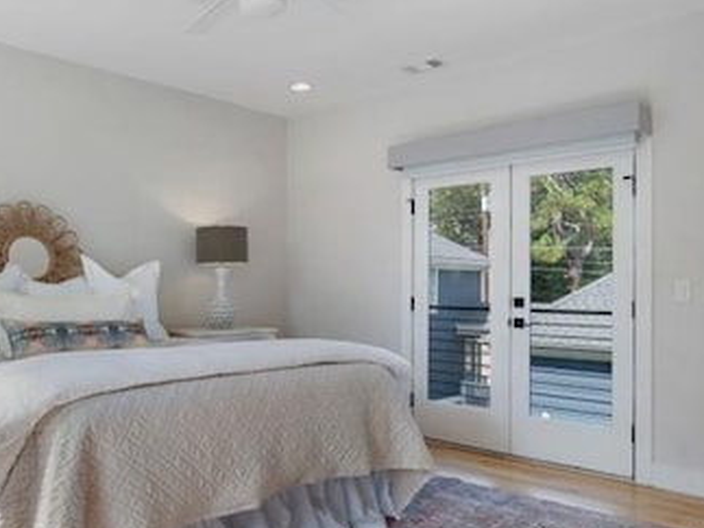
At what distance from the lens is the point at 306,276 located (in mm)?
5502

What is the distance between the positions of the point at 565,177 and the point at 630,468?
1.71 metres

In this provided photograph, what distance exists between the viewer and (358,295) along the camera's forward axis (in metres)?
5.18

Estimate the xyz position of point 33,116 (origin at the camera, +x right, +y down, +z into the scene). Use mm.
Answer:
(-1976, -912, 3939)

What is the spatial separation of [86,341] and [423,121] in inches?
113

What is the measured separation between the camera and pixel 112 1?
10.7 feet

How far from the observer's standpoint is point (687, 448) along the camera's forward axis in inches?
148

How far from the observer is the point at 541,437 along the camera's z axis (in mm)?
4248

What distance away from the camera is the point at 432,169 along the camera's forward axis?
474 centimetres

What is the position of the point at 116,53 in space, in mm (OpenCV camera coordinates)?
(-1466, -1301, 4016)

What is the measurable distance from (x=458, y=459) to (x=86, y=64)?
3.48m

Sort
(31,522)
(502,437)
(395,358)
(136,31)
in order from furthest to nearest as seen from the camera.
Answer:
(502,437) → (136,31) → (395,358) → (31,522)

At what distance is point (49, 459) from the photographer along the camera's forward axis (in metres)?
1.76

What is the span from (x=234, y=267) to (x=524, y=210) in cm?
221

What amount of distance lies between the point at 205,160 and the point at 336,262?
4.25 ft

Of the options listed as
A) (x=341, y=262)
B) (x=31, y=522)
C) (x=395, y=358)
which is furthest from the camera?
(x=341, y=262)

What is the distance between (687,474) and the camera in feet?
12.3

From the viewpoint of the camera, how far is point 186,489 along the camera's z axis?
2.07m

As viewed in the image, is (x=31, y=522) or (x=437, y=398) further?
(x=437, y=398)

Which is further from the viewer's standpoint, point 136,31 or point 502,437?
point 502,437

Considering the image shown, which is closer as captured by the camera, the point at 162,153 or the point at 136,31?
the point at 136,31

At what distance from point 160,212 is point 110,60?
3.58 ft

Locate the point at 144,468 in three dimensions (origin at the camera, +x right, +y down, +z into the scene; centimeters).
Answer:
(-64, 63, 196)
